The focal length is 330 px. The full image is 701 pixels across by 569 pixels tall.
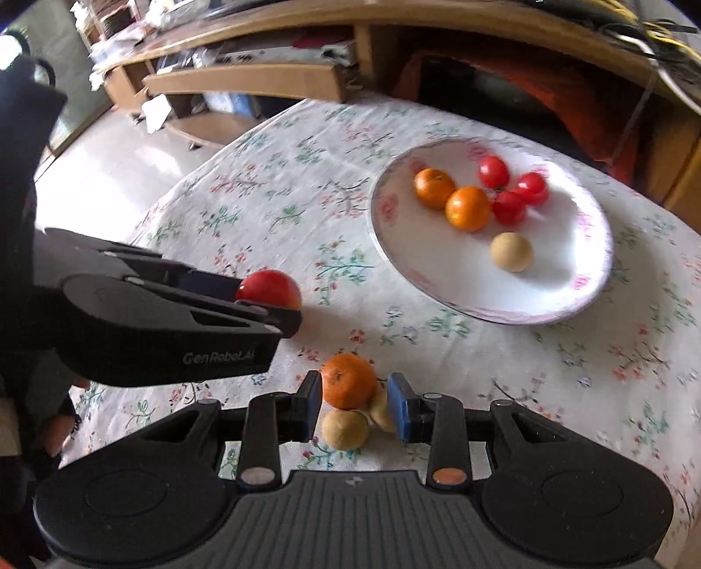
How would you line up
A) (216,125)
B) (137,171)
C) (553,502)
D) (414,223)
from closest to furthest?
(553,502) < (414,223) < (216,125) < (137,171)

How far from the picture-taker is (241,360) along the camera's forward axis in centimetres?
11.4

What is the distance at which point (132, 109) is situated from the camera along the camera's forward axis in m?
1.004

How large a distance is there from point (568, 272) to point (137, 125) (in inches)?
79.23

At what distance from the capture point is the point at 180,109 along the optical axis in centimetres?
74.6

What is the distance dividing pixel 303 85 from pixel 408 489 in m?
0.471

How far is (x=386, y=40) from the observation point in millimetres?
326

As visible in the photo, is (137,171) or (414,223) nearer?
(414,223)

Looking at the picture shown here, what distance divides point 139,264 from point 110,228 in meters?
1.129

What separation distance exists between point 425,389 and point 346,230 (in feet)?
0.457

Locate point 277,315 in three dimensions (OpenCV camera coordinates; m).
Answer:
(-0.042, 0.006, 0.180)

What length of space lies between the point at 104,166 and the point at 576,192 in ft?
6.196

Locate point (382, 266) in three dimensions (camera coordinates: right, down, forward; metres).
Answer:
(0.022, -0.028, 0.239)

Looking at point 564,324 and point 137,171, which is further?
point 137,171

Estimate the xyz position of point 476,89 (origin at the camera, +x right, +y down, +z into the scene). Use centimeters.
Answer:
(17.0, -29.8, 35.8)

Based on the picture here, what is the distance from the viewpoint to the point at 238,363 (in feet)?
0.370

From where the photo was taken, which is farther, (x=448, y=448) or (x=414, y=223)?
(x=414, y=223)

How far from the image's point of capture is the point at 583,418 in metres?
0.160

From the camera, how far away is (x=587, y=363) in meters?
0.176

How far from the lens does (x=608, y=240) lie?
7.05 inches

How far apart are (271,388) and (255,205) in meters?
0.173

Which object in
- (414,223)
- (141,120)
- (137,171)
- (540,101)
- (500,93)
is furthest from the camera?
(141,120)

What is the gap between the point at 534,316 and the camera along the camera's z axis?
0.170 meters
